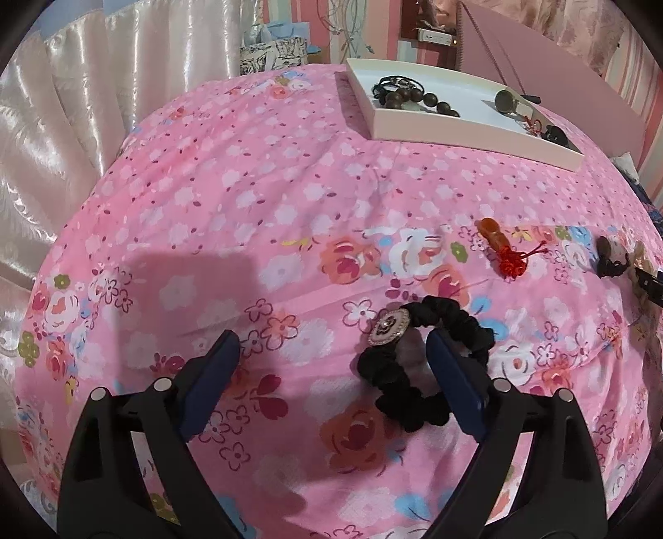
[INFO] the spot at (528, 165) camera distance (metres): 0.22
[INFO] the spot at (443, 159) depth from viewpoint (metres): 0.21
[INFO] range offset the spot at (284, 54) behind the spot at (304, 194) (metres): 0.35
